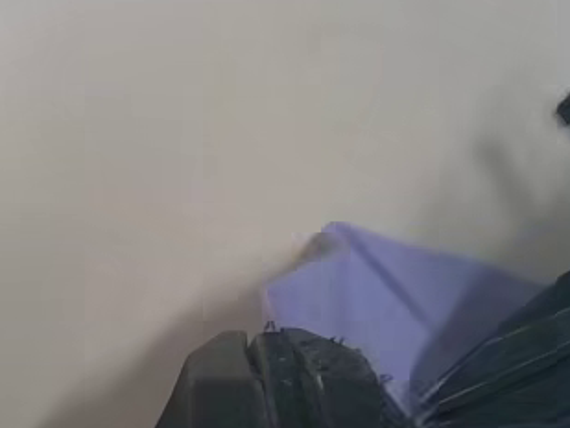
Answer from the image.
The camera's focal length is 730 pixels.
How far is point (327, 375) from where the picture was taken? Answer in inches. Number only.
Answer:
2.8
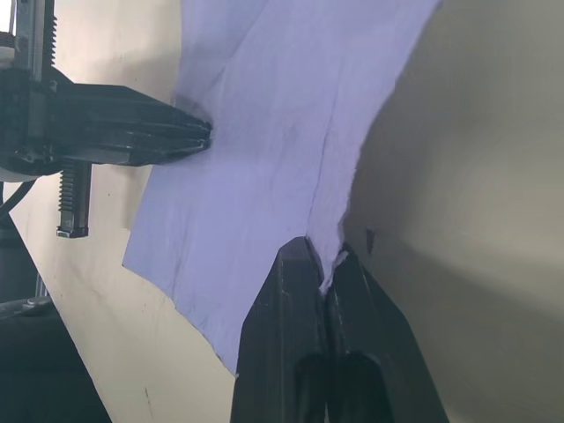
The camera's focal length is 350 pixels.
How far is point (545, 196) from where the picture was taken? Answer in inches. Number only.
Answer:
2.7
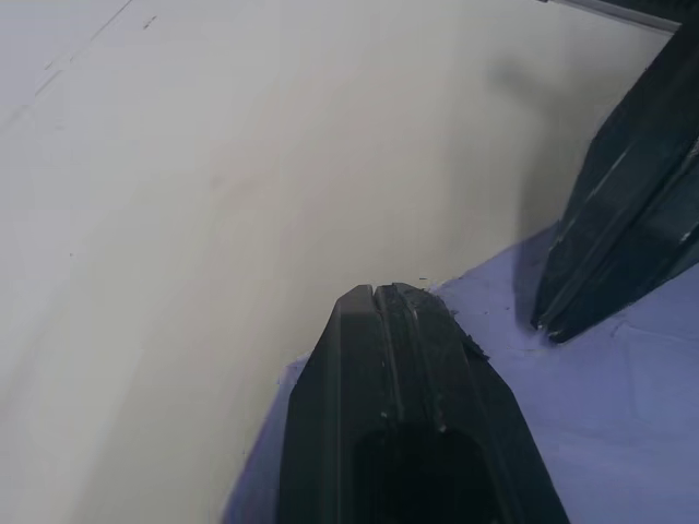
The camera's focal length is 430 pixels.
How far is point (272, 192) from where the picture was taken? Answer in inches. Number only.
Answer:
5.0
